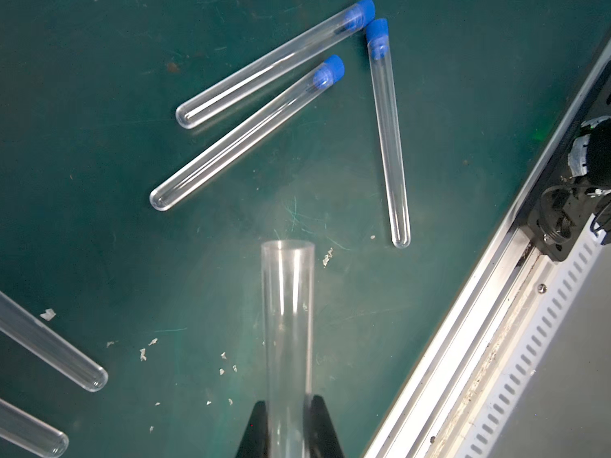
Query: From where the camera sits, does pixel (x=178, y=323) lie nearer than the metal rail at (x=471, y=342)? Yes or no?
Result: yes
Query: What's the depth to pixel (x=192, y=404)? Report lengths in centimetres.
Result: 19 centimetres
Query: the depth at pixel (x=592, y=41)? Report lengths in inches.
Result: 12 inches
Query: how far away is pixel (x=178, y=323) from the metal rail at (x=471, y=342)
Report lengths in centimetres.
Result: 27 centimetres
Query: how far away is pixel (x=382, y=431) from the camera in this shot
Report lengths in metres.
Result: 0.24 metres
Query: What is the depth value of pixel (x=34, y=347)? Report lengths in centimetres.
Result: 15 centimetres
